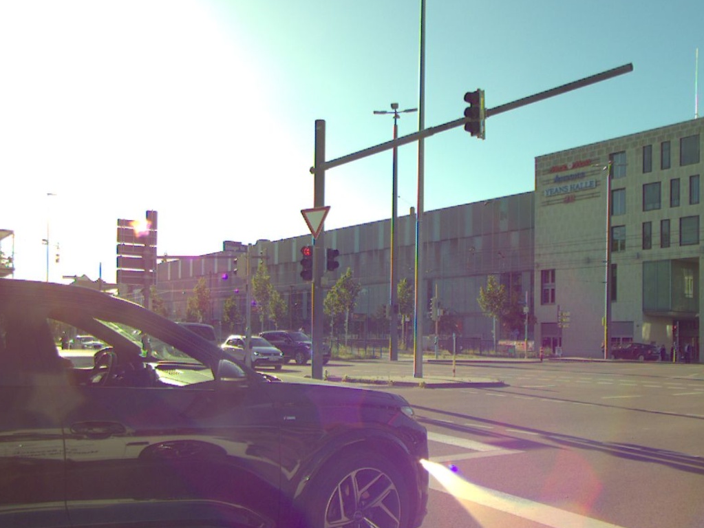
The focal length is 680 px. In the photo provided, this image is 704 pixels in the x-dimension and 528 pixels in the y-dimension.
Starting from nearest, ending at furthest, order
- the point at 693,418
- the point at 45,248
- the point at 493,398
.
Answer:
the point at 693,418 → the point at 493,398 → the point at 45,248

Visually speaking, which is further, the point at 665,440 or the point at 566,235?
the point at 566,235

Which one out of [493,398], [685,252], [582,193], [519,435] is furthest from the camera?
[582,193]

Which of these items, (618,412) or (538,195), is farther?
(538,195)

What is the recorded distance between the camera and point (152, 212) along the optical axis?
32821 mm

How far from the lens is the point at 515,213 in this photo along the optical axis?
3110 inches

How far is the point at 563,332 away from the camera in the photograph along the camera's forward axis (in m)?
73.0

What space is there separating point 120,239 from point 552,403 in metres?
24.2

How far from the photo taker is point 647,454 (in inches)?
322

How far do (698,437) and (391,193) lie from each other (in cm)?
3274

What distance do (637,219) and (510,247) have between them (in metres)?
14.4

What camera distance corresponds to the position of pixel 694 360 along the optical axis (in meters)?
24.2

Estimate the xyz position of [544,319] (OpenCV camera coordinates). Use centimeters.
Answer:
(2044, 581, 7492)

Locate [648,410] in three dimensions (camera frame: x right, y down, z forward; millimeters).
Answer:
(5268, 2550, 12570)

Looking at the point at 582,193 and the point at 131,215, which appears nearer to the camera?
the point at 131,215

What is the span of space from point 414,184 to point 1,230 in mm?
38878

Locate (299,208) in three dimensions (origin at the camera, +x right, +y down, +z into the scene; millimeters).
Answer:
(-1314, -1291, 16603)

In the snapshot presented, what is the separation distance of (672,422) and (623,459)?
3.80 metres

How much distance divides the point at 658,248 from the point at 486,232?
1982cm

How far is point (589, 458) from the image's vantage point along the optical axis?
7763mm

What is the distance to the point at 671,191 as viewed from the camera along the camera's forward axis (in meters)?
66.6

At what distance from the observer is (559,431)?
9.70 meters

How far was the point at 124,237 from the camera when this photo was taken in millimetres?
32024
